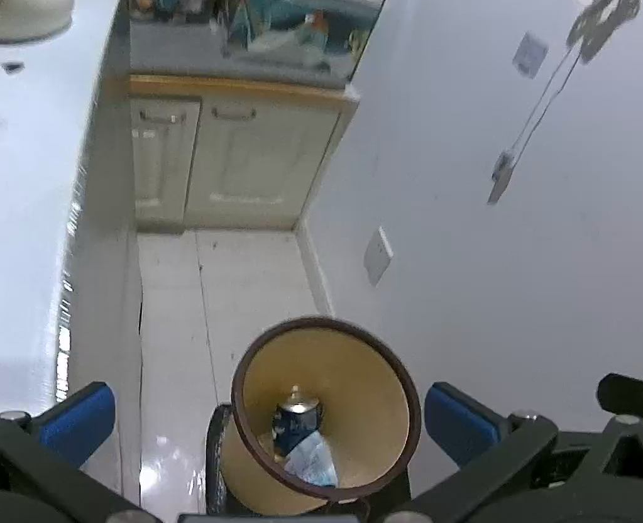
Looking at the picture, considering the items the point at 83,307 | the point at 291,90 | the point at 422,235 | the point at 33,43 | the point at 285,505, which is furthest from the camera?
the point at 291,90

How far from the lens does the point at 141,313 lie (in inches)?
44.45

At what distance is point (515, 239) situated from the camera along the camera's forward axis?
66.1 centimetres

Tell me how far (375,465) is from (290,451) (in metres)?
0.17

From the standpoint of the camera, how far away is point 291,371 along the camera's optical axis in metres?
0.70

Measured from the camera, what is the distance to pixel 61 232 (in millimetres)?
311

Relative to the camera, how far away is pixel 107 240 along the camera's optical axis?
20.39 inches

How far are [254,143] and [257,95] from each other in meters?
0.15

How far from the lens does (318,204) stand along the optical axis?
1.34 meters

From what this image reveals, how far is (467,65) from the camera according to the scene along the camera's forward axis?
2.413 ft

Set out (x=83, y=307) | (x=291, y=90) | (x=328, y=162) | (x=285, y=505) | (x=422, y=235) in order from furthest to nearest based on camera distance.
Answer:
(x=328, y=162), (x=291, y=90), (x=422, y=235), (x=285, y=505), (x=83, y=307)

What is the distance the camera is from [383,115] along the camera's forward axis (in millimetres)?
1002

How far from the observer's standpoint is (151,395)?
1.00 m

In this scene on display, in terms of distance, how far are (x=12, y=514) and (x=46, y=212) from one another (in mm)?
325

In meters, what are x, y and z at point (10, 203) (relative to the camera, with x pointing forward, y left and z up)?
(0.311, 0.245, 0.049)

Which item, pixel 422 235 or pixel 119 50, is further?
pixel 422 235

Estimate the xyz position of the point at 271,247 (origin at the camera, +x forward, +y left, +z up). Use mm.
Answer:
(1414, 150, 43)

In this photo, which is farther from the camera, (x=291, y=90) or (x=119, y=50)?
(x=291, y=90)

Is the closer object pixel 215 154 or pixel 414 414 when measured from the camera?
pixel 414 414

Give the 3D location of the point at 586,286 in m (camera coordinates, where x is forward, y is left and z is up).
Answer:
(0.534, -0.344, -0.030)

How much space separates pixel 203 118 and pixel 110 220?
0.57 metres

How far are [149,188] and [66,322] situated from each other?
95.7 centimetres

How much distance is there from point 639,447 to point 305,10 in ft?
3.46
